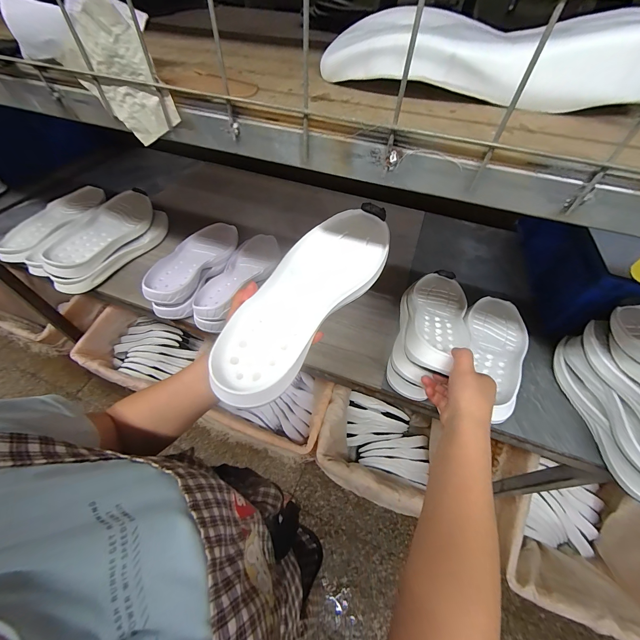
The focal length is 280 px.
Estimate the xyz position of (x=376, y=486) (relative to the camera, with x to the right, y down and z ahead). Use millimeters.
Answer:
(163, 475, 795)

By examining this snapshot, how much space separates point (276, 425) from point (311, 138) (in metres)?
1.031

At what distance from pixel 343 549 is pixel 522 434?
992mm

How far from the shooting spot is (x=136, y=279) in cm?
65.2

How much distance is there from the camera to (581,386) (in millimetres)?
485

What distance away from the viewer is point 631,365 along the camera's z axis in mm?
424

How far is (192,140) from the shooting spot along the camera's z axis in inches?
10.34

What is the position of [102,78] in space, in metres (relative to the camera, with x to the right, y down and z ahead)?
(-0.189, -0.211, 0.242)

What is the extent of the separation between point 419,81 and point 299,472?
1357 mm

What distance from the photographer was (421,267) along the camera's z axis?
2.295ft

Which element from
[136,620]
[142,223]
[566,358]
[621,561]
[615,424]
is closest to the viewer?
[136,620]

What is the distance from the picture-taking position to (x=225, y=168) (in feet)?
3.215

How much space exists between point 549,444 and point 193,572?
0.522 meters

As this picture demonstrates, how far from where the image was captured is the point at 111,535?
0.181 metres

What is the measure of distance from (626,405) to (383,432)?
2.620 ft

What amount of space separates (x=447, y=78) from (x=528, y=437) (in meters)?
0.505

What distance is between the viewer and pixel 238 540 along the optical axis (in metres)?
0.264

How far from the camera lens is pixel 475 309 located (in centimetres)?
57.1

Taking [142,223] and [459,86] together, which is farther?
[142,223]

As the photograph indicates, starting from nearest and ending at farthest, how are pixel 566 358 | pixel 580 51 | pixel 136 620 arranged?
pixel 136 620, pixel 580 51, pixel 566 358

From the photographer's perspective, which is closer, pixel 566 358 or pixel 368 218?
pixel 368 218

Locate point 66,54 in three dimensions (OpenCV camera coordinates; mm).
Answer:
(-216, -226, 236)

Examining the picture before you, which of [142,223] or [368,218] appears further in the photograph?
[142,223]
